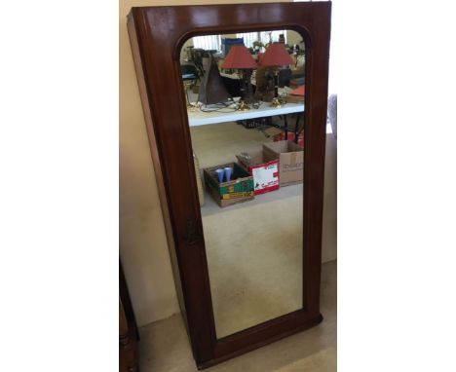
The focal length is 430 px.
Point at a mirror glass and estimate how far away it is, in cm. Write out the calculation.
Position in the image: (247, 170)
Endpoints: (242, 33), (253, 325)
Size in pixels = √((253 - 242)² + (325 - 33)²) = 292 px
Real size ≈ 136.0 cm
Depth = focal length × real size / size in pixels = 430 × 136.0 / 292 = 200.3 cm
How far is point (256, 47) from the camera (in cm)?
176.3
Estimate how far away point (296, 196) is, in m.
2.096
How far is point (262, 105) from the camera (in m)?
1.883
